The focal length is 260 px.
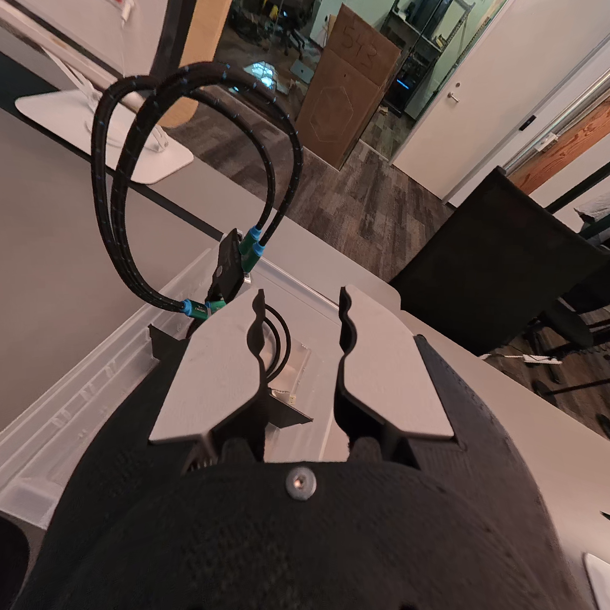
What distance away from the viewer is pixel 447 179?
3487 mm

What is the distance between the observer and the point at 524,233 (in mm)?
652

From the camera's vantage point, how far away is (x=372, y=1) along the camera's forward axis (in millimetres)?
4701

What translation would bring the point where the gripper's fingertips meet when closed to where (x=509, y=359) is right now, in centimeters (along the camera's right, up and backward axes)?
(173.0, -46.6, -202.2)

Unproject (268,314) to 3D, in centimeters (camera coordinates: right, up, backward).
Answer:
(-6.0, -1.6, -41.6)

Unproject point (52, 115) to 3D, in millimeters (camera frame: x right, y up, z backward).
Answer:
(-416, 312, -422)

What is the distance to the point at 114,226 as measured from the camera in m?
0.153

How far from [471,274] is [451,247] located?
107mm

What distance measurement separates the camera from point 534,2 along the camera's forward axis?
2320mm

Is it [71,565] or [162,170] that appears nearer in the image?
[71,565]

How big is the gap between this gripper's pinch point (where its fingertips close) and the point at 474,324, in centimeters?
85.2

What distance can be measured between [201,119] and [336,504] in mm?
2551

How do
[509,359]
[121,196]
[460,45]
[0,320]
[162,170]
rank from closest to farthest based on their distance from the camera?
1. [121,196]
2. [0,320]
3. [162,170]
4. [509,359]
5. [460,45]

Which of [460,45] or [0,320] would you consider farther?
[460,45]

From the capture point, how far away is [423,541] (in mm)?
43

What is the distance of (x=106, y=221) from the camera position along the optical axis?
0.530 ft

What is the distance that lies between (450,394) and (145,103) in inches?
5.87

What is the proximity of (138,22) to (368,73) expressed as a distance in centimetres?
238.1

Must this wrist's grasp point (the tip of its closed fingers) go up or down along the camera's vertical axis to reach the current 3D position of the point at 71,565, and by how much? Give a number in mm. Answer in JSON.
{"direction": "down", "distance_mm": 51}

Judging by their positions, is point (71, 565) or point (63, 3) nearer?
point (71, 565)

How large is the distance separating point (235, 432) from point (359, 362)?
1.64 inches

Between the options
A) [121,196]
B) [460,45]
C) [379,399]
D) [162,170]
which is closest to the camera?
[379,399]

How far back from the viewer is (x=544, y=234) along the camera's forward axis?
651mm

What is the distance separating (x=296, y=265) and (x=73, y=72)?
48.1 cm

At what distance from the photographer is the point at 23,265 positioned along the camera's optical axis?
297 millimetres

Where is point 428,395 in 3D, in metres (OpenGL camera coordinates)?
(0.035, -0.025, -0.072)

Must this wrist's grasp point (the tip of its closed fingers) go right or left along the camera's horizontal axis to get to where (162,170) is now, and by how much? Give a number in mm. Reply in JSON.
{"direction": "left", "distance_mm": 262}
